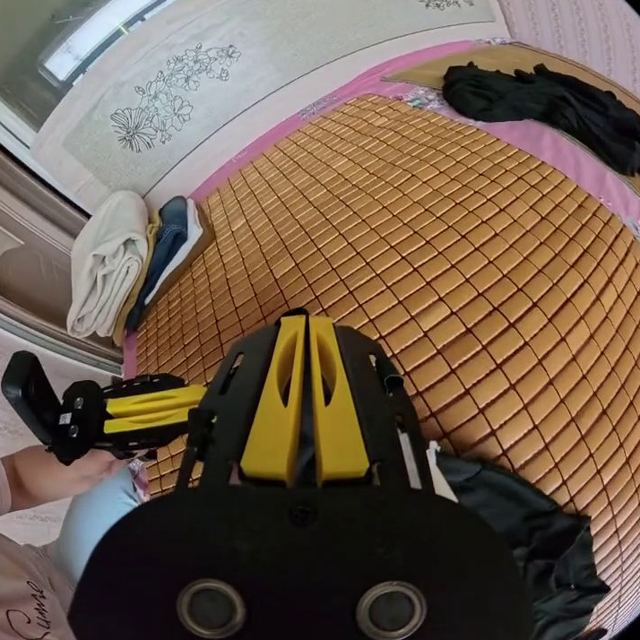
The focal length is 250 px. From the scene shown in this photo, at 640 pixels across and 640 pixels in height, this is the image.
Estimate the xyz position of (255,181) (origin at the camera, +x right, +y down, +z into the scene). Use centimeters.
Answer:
(-13.4, -29.5, 47.8)

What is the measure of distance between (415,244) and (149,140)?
0.66 m

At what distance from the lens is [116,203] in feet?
1.33

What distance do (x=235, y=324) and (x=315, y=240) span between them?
0.16 m

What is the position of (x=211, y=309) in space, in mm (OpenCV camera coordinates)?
(-168, -16, 366)

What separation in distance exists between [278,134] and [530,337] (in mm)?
680

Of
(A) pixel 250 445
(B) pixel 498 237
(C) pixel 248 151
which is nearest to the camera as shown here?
(A) pixel 250 445

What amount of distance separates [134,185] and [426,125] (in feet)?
2.28

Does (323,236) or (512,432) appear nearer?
(512,432)

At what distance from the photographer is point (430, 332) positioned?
0.23m

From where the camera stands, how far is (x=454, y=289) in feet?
0.77

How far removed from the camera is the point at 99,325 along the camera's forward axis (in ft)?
1.27

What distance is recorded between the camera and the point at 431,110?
37.1cm

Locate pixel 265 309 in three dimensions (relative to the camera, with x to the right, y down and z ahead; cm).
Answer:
(-7.2, -1.4, 32.7)

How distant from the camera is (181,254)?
1.394 feet

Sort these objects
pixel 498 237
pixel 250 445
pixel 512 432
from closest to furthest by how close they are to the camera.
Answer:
1. pixel 250 445
2. pixel 512 432
3. pixel 498 237

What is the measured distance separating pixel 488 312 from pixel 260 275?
29.1cm

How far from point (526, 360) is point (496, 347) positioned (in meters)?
0.03

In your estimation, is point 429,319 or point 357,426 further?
point 429,319

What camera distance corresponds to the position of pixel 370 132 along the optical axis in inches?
16.01

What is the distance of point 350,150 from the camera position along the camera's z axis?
0.40m

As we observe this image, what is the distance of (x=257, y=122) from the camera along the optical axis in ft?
1.72

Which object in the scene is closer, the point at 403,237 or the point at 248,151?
the point at 403,237
